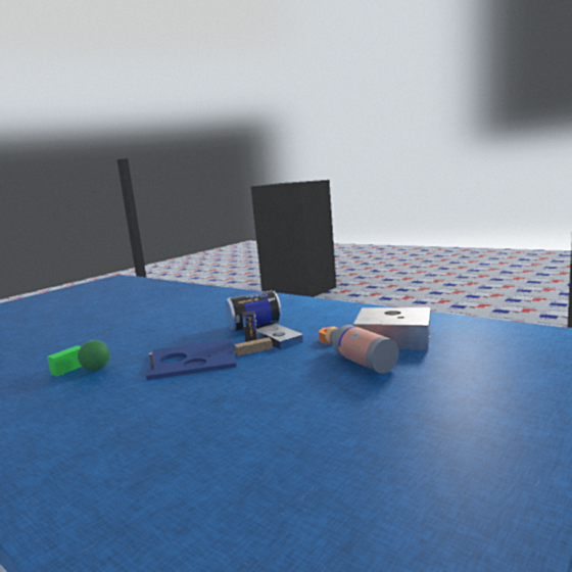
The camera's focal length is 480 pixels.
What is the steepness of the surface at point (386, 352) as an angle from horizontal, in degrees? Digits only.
90

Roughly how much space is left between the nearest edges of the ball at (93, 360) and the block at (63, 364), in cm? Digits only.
1.4

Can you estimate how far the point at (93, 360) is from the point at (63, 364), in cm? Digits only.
7.1

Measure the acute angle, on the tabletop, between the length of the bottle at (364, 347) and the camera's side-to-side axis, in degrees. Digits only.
59

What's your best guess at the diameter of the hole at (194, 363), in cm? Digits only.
4.4

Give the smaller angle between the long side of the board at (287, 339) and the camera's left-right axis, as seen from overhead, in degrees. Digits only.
56

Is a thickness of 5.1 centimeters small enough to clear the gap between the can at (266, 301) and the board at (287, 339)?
Nope

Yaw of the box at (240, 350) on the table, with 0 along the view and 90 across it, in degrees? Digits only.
71

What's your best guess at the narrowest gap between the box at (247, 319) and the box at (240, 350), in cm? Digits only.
2.2

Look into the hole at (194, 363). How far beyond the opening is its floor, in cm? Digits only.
0.6

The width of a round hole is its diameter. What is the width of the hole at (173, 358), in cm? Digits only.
5.2

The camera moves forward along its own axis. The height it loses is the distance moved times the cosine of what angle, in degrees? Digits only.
77

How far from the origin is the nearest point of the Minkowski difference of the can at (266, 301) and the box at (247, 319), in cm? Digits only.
5.2

